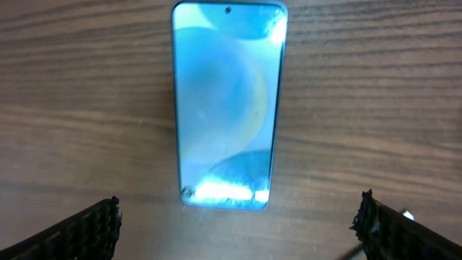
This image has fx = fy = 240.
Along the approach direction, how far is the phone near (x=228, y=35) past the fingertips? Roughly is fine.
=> 9 cm
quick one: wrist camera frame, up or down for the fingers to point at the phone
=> Up
